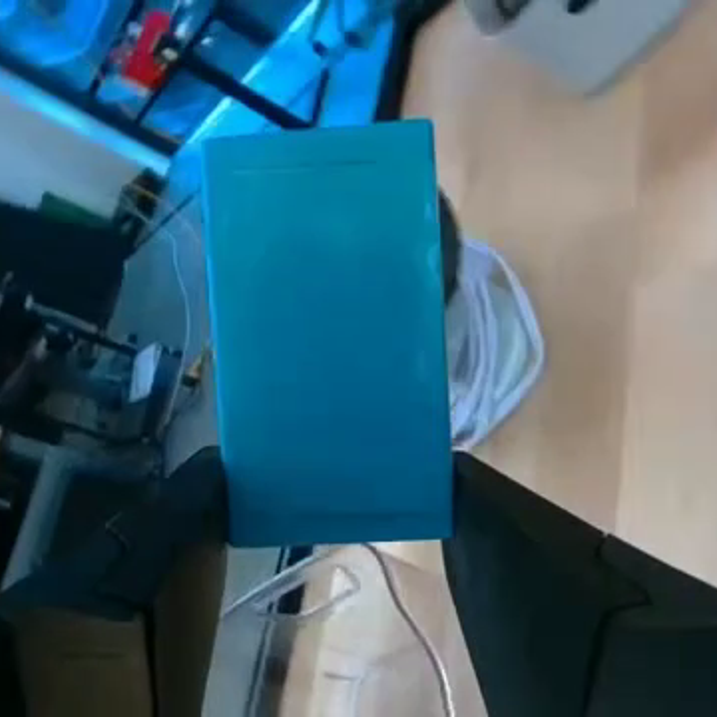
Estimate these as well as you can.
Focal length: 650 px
Does a 8cm opening suffice to grasp the teal block across its width?
Yes
What's the span of the teal block along its longest direction?
About 6.0cm.
